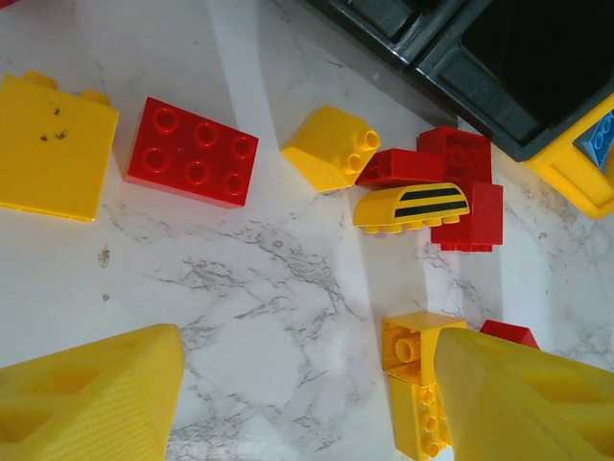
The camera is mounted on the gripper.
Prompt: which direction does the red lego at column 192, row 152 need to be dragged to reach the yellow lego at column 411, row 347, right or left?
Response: right

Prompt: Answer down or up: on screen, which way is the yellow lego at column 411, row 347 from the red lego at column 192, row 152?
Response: down

